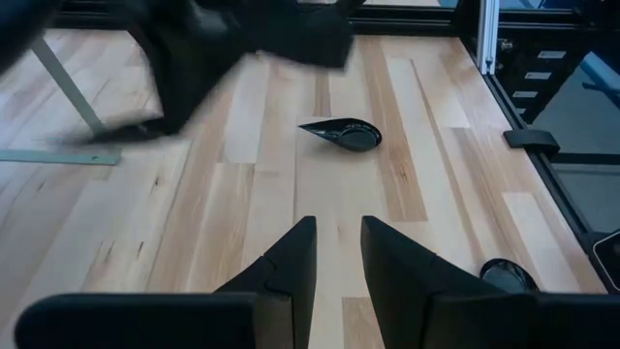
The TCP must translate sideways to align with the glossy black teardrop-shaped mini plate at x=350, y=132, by 3.3 centimetres to the right.
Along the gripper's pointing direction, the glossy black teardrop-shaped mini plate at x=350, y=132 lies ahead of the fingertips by 26.5 centimetres.
